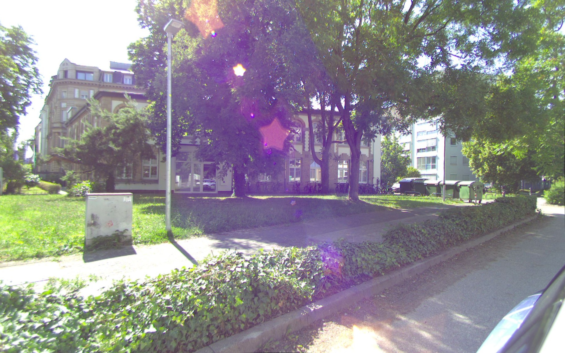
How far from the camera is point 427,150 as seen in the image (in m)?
52.9

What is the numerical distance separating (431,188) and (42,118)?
82.2 m

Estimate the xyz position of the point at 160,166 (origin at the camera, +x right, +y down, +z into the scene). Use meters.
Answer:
(-9.12, -0.50, 22.48)

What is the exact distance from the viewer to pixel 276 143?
1418cm

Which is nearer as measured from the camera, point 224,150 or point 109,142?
point 224,150

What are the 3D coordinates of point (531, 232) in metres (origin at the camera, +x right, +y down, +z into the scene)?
(7.41, 1.67, 8.57)

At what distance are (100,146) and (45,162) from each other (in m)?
2.69

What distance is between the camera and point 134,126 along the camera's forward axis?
17.1m

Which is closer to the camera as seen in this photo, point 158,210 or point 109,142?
point 158,210

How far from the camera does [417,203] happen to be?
14.8 meters

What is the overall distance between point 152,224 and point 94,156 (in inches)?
514

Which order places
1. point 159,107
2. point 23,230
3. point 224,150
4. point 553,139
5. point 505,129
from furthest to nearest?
point 553,139, point 159,107, point 224,150, point 505,129, point 23,230

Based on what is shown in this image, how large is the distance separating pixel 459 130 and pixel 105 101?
24.4 meters

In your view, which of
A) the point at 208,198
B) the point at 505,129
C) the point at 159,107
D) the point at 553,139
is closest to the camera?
the point at 505,129

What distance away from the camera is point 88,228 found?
5.53 meters

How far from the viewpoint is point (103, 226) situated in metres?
5.71

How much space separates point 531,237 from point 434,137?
49044 mm

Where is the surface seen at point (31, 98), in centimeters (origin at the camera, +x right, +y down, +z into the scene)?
(-2304, -672, 2721)

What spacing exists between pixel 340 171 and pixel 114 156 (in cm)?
1989

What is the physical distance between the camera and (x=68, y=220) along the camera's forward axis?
760cm

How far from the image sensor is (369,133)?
302 inches

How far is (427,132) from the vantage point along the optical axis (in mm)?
53063

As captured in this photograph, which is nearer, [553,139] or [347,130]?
[347,130]
